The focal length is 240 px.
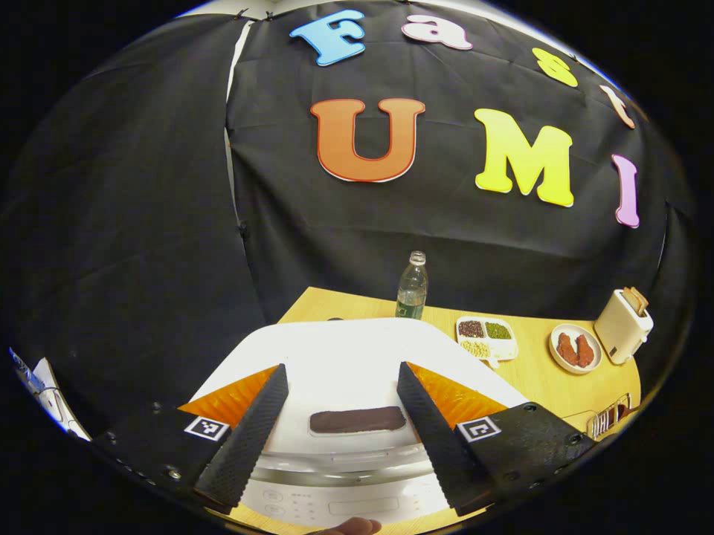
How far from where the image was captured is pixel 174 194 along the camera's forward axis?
45.8cm

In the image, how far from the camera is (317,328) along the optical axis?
0.302 metres

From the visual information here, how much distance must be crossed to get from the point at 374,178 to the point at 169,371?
906 mm

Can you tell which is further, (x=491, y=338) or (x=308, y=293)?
(x=308, y=293)

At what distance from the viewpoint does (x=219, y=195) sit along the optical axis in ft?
1.907

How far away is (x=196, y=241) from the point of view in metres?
0.557

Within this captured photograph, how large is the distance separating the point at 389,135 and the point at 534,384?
72.8cm

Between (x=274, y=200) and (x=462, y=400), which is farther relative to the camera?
(x=274, y=200)

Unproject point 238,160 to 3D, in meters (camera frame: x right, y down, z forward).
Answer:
(-0.358, -0.369, 0.587)

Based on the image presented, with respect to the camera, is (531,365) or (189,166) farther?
(189,166)

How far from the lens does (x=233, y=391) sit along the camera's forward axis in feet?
0.331

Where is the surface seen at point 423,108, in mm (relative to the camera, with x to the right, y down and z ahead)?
(172, -462, 460)

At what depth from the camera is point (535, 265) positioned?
0.570 metres

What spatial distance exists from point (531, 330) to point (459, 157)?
21.03 inches

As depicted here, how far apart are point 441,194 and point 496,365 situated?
473mm

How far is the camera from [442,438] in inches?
2.69

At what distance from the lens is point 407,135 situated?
507 mm
